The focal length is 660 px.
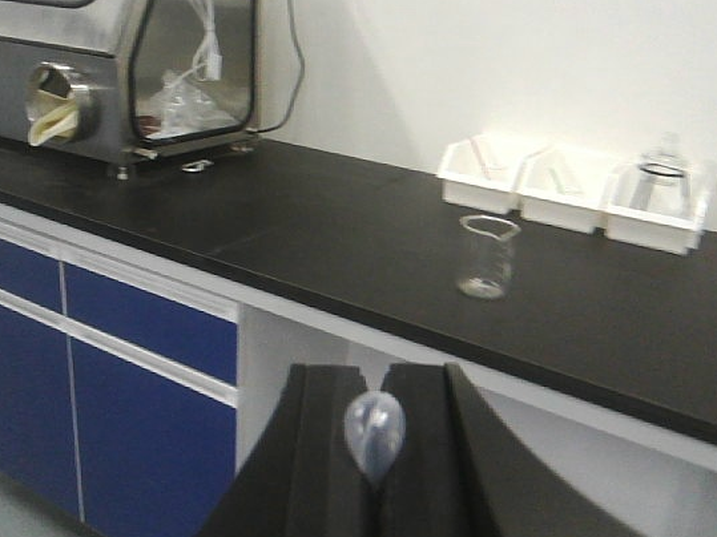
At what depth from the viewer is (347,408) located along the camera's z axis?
10.2 cm

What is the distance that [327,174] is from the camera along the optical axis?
1448mm

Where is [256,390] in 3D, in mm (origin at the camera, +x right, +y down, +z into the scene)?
(-162, 193, 1054)

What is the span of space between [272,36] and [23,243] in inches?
31.27

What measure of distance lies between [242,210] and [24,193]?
1.234ft

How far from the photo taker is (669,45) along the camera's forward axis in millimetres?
1218

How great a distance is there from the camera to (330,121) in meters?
1.638

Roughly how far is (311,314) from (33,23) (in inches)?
32.01

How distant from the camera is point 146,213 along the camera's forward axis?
111.1 cm

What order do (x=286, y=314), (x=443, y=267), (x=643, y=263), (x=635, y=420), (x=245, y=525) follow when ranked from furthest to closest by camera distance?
(x=643, y=263)
(x=443, y=267)
(x=286, y=314)
(x=635, y=420)
(x=245, y=525)

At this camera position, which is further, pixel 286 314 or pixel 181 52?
pixel 181 52

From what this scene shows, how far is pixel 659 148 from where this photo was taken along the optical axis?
3.817ft

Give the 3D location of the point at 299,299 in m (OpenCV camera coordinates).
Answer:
(-0.079, 0.042, 0.886)

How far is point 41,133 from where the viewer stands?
122.2 centimetres

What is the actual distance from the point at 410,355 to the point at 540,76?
80.2cm

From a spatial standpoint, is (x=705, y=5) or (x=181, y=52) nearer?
(x=705, y=5)

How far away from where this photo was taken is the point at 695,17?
3.883 ft
